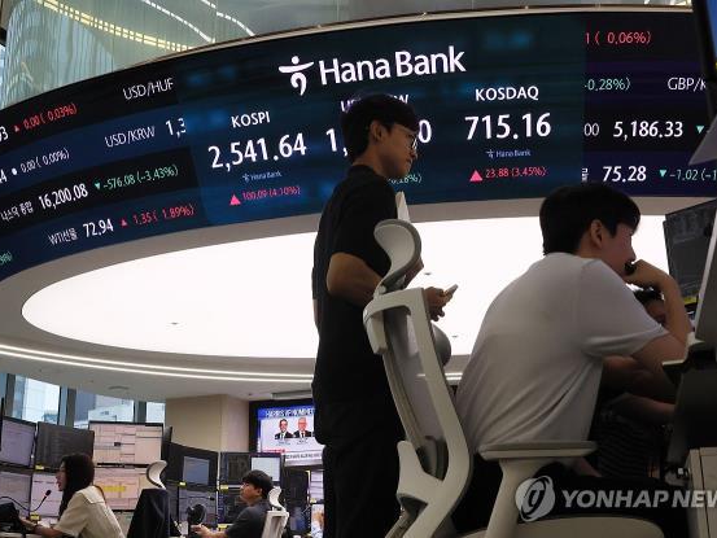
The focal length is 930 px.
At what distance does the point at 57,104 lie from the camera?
17.3 feet

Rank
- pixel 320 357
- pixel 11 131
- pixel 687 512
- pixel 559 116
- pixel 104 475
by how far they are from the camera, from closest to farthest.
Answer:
pixel 687 512 < pixel 320 357 < pixel 559 116 < pixel 11 131 < pixel 104 475

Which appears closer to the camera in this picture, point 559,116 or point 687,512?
point 687,512

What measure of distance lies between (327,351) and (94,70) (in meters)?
4.06

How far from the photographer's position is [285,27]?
524 cm

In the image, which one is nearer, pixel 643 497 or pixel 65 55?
pixel 643 497

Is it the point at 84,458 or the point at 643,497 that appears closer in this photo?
the point at 643,497

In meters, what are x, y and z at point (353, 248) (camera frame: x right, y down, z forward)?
(-0.01, -0.04, 1.99)

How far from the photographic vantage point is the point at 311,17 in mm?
5230

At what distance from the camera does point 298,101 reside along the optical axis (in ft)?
15.7

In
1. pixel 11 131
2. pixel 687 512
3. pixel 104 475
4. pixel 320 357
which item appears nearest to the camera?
pixel 687 512

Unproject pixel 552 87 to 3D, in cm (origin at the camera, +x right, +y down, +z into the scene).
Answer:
(96, -89, 458)

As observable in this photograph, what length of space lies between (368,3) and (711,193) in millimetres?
2138

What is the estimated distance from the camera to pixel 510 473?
1.34 meters

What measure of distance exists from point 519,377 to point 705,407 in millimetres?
347

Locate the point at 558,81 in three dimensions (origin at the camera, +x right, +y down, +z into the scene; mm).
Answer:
(983, -926, 4576)

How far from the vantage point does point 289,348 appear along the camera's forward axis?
874 centimetres

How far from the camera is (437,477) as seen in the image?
149 centimetres

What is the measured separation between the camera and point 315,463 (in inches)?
430

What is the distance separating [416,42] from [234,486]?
15.5ft

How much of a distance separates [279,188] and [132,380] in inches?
229

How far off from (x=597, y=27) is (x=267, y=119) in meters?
1.72

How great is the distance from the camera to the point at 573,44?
15.0ft
